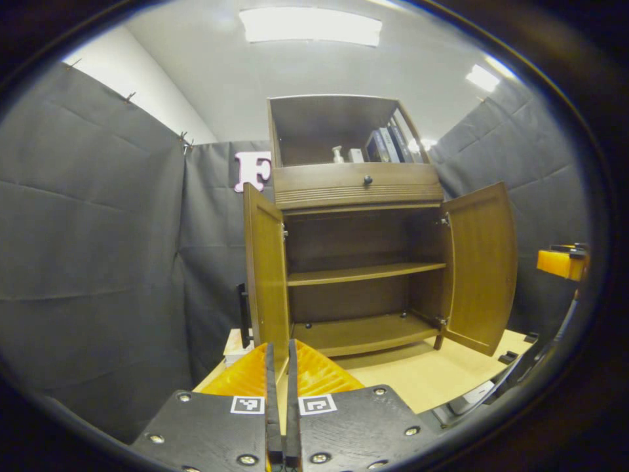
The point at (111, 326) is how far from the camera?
50.5 cm
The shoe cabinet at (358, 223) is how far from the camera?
92.5 cm
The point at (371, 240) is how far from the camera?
92.5 cm
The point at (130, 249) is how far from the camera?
72.7 cm
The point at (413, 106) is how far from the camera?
177.8 cm
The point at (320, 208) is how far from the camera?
58.2 cm
